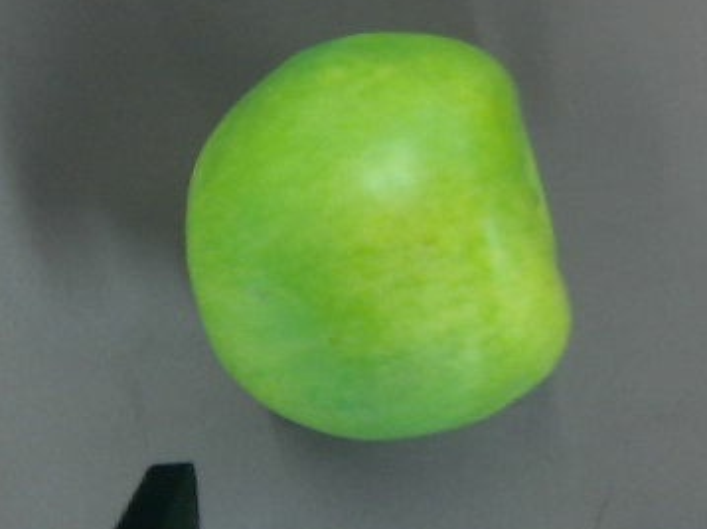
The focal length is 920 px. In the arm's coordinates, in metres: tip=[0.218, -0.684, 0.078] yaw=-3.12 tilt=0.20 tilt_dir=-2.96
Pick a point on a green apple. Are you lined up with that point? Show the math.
Green apple: at (380, 291)
Where the gripper would land: (432, 417)
Error right in the image ≈ -0.010 m
Error up in the image ≈ 0.028 m
Image right, in the arm's axes = (cos(yaw), sin(yaw)) = (cos(-3.12), sin(-3.12)) = (-1.000, -0.022)
Image up, in the arm's axes = (-sin(yaw), cos(yaw)) = (0.022, -1.000)
Move = error right * image right + error up * image up = -0.010 * (-1.000, -0.022) + 0.028 * (0.022, -1.000) = (0.011, -0.028) m
Goal = tip + move = (0.218, -0.684) + (0.011, -0.028) = (0.229, -0.712) m
Distance to move = sqrt(0.011^2 + (-0.028)^2) = 0.030 m
Lined up (within 0.02 m)? 0.030 >= 0.02, so no
